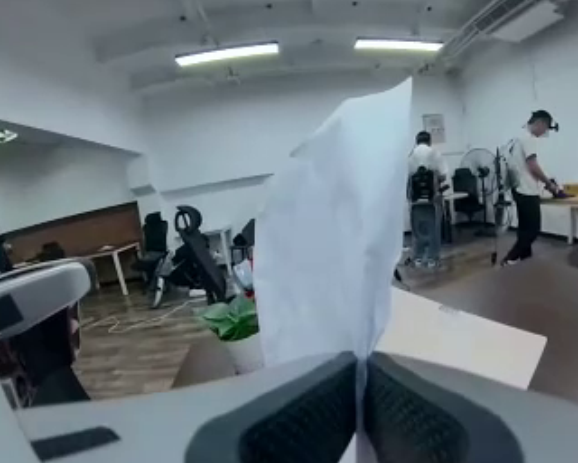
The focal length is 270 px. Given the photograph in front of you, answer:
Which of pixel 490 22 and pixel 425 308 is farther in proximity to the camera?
pixel 490 22

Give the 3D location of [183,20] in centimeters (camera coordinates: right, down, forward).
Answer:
(-144.1, -252.7, 290.7)

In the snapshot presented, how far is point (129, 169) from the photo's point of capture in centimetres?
440.2

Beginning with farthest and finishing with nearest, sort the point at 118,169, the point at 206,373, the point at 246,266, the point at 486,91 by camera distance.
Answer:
the point at 118,169
the point at 486,91
the point at 246,266
the point at 206,373

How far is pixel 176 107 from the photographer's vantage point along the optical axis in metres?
4.359

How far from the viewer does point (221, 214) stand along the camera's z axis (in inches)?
183.96

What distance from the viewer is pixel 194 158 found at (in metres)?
4.501

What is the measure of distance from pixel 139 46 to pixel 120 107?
103.8cm

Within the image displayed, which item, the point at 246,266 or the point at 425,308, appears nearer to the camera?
the point at 425,308

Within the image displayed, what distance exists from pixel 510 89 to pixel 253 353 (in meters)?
4.476

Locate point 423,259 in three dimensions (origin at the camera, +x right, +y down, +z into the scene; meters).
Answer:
(1.526, 0.337, 2.856)

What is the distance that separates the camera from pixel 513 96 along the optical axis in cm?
272.6

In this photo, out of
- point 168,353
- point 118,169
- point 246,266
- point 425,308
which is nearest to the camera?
point 425,308

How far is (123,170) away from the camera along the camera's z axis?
178.85 inches

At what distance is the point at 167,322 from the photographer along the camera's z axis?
2901mm

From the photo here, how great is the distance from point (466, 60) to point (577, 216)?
3220 millimetres

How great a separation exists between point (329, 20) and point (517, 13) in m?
2.240

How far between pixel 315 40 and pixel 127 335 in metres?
4.387

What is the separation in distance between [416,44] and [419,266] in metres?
2.768

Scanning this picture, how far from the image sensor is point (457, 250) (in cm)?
311.4

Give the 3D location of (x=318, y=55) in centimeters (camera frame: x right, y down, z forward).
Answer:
(33.7, -268.2, 372.1)

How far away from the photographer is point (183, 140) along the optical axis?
14.607 ft
